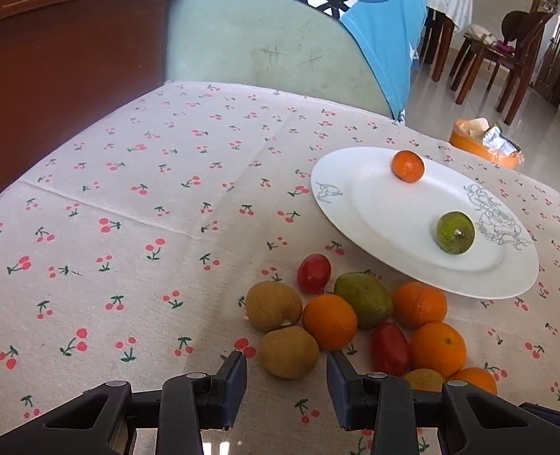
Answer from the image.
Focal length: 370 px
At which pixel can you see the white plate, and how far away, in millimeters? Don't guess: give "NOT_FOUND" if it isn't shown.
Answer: <367, 227>, 260 millimetres
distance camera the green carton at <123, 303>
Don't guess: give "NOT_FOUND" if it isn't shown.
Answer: NOT_FOUND
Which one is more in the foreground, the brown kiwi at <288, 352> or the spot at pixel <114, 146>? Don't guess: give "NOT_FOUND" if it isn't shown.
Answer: The brown kiwi at <288, 352>.
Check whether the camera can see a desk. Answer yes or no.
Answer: Yes.
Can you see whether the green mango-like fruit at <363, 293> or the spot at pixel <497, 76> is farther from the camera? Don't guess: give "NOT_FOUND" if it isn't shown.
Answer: The spot at pixel <497, 76>.
